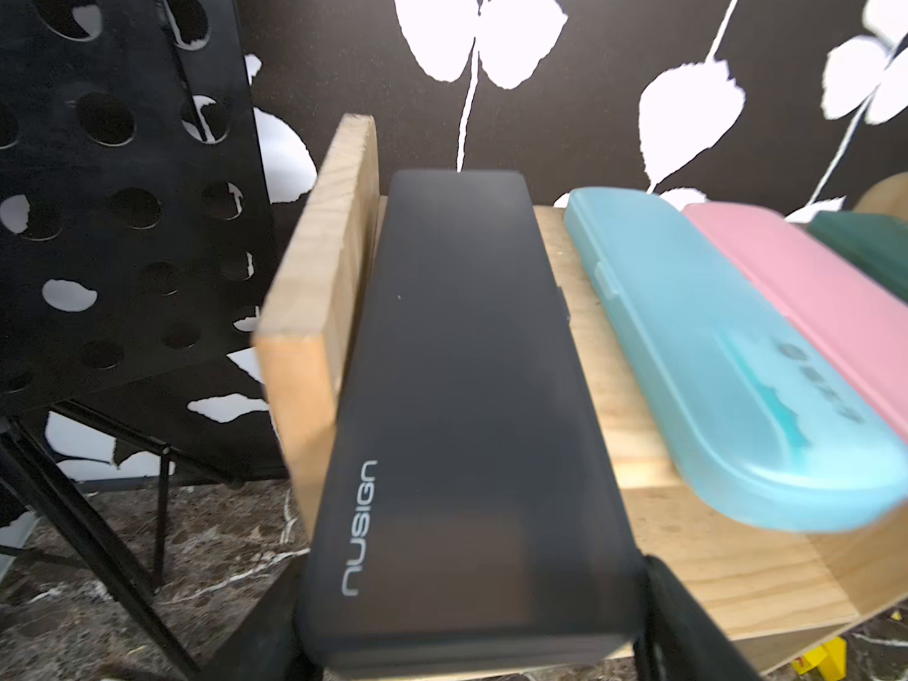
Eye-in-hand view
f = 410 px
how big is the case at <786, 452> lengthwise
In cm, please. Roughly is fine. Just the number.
20

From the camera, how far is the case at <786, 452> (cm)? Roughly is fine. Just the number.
12

